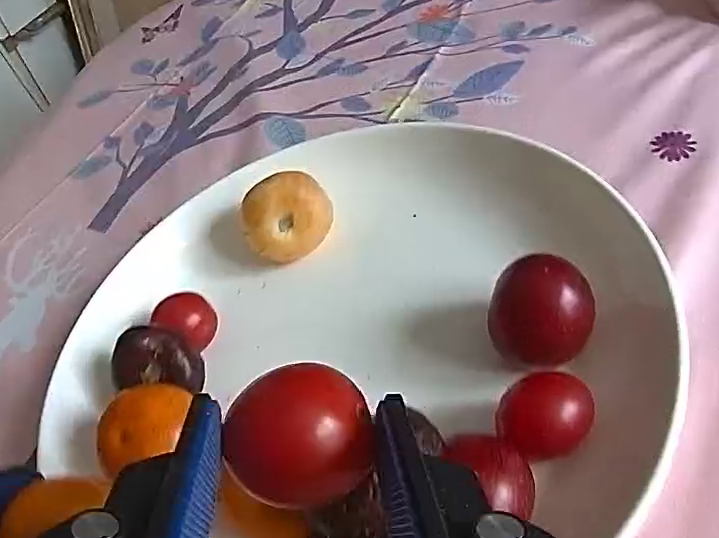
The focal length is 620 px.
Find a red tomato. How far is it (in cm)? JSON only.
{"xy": [297, 435], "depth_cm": 11.3}
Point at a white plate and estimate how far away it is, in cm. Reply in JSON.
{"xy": [437, 205], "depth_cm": 29.0}
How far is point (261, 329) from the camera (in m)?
0.28
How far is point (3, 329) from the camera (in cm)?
36.5
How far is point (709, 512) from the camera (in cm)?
15.5
